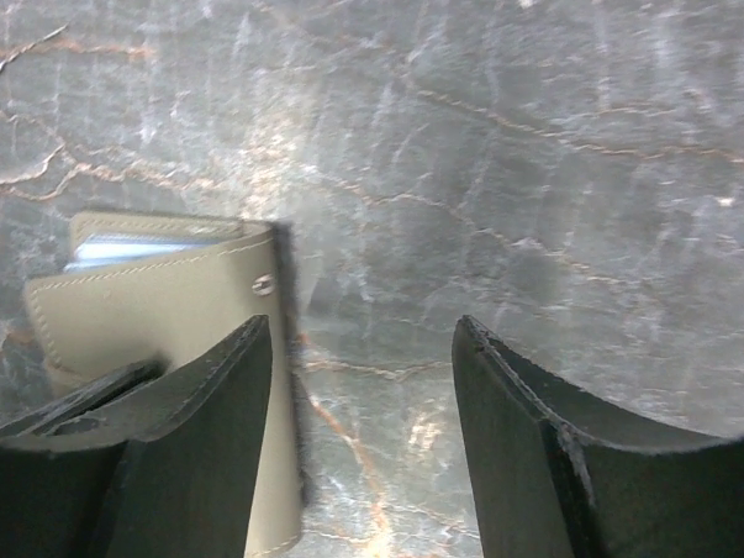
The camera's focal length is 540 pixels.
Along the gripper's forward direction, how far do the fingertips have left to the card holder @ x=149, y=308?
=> around 17 mm
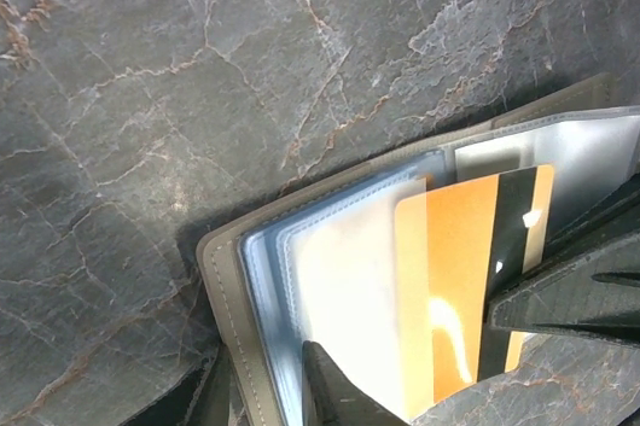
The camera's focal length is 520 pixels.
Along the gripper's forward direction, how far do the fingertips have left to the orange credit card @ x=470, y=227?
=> around 37 mm
